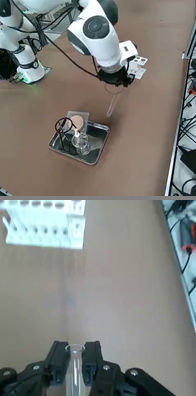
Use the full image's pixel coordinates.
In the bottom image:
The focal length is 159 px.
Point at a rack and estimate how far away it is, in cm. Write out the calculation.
Pixel: (43, 222)
Opposite edges: (4, 224), (85, 224)
Size in the image = 85 − 4 = 81 px
Actual size ≈ 23.3 cm
Depth = focal length × actual size / size in the image = 159 × 23.3 / 81 = 45.7 cm
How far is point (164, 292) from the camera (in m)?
0.410
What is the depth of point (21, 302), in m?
0.396
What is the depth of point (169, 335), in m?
0.376
